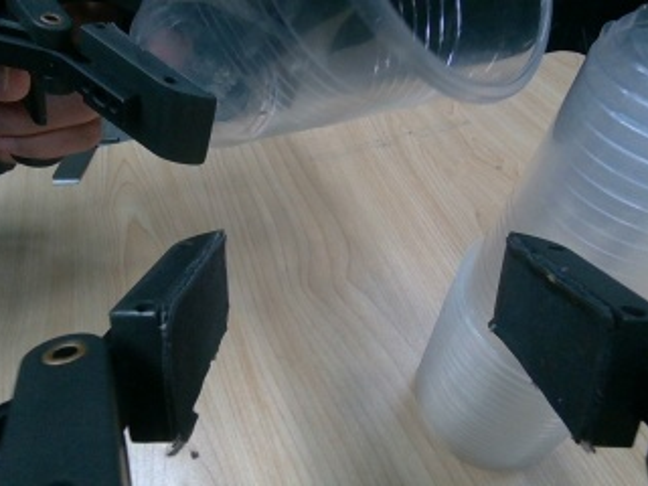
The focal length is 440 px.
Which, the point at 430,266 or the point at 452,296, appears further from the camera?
the point at 430,266

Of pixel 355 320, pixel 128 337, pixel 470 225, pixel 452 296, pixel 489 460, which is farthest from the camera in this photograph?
pixel 470 225

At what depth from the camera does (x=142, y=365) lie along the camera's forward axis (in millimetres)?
65

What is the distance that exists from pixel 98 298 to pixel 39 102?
153mm

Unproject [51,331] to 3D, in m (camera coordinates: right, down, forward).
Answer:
(-0.157, 0.051, 0.251)

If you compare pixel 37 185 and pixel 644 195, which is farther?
pixel 37 185

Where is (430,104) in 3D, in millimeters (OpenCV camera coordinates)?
(99, -129, 408)

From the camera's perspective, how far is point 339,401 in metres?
0.227

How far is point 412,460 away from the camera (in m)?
0.209

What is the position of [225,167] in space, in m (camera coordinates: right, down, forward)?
(-0.078, -0.060, 0.347)

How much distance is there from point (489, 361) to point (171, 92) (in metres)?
0.129

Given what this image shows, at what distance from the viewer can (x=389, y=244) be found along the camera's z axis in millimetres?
297

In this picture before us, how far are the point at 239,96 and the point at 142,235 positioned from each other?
0.193 m

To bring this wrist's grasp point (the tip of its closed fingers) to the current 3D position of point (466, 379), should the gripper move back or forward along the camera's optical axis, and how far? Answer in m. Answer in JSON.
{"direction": "forward", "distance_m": 0.053}

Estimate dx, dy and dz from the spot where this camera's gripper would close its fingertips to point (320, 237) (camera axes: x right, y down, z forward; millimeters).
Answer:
(-10, -10, 188)

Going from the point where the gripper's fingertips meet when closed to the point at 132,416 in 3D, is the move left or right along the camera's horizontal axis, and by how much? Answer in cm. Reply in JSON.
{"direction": "left", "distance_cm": 3.7}

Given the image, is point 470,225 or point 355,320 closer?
point 355,320

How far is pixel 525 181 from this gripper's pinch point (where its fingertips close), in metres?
0.059

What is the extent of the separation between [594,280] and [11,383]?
272 mm

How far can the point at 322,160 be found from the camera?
13.92 inches

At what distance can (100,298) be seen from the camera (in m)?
0.267

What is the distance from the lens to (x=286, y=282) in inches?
10.88

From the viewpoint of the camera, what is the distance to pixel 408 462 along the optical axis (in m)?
0.209

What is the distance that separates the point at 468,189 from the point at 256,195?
16.0 centimetres

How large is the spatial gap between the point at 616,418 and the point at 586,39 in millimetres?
1428

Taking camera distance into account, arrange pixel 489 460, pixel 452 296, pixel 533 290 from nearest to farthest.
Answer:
pixel 533 290, pixel 452 296, pixel 489 460

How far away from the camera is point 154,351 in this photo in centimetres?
6.4
